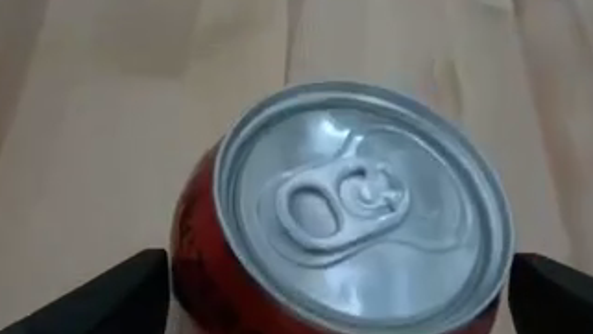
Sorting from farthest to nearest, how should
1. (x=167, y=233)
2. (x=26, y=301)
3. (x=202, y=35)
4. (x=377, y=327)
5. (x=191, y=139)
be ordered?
(x=202, y=35)
(x=191, y=139)
(x=167, y=233)
(x=26, y=301)
(x=377, y=327)

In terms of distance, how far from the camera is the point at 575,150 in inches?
11.99

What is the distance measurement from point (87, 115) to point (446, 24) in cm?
20.5

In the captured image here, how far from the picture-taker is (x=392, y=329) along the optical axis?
9.3cm

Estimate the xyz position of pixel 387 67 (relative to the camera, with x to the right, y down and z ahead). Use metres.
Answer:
(0.047, -0.052, 0.313)

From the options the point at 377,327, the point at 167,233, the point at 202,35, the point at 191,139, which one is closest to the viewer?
the point at 377,327

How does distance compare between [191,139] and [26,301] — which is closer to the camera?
[26,301]

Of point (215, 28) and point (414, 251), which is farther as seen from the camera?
point (215, 28)

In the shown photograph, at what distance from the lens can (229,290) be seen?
0.315 feet

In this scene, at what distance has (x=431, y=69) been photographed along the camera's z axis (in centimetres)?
31.9

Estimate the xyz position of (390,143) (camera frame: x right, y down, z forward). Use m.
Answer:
(0.018, -0.004, 0.114)

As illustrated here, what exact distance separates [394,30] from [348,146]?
0.237m

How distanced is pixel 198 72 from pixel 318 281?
8.09 inches

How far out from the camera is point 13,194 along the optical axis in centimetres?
22.7

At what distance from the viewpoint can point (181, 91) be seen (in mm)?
275

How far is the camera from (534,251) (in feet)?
0.856

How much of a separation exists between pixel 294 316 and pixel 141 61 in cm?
21.5

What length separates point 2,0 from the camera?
0.939 ft

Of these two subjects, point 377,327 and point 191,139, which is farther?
point 191,139

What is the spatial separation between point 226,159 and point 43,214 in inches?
5.81

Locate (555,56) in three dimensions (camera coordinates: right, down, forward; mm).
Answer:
(151, -65, 348)

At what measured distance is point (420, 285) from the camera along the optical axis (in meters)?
0.098

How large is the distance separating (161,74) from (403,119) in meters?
0.184
